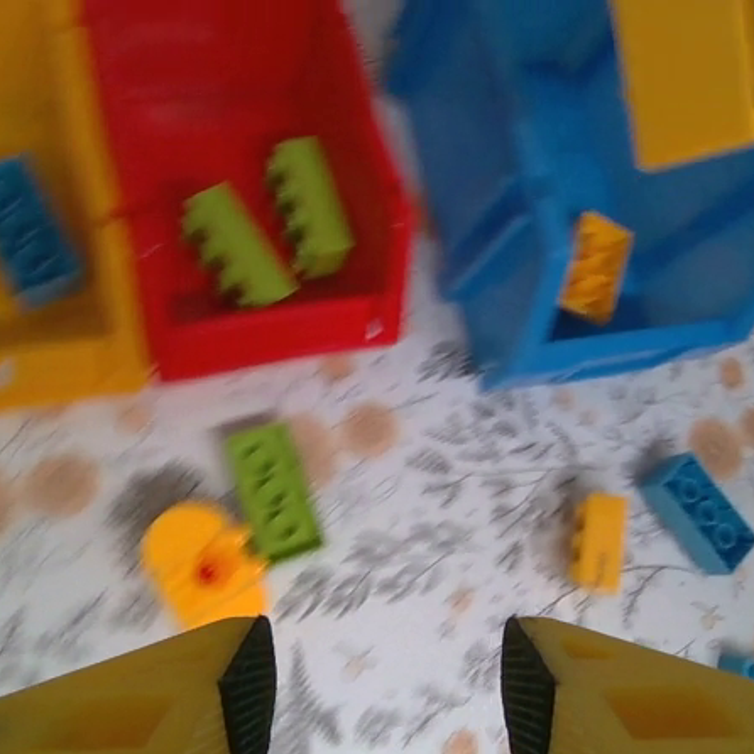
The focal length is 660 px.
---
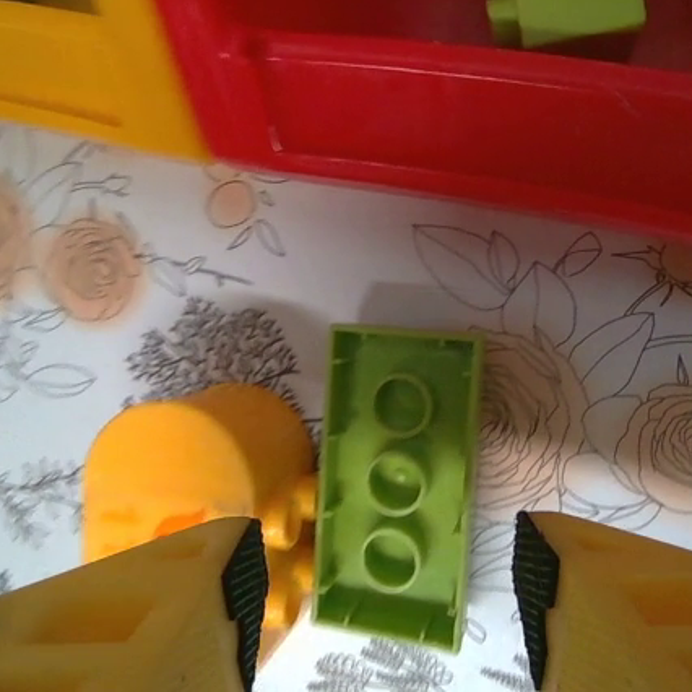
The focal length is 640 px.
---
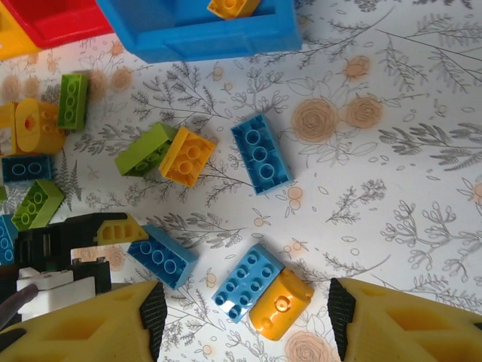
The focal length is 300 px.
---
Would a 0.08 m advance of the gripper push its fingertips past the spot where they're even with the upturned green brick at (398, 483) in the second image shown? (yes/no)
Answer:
yes
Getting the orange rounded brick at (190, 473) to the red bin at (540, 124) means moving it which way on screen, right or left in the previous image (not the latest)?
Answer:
right
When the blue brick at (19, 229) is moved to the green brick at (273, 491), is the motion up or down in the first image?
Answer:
down
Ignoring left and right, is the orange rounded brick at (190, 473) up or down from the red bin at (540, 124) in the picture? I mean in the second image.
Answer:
down
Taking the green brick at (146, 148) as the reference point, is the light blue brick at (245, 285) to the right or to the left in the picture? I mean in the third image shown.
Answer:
right
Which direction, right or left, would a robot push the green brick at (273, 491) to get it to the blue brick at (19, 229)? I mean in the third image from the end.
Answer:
left
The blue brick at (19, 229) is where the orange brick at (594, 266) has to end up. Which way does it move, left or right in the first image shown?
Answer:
left
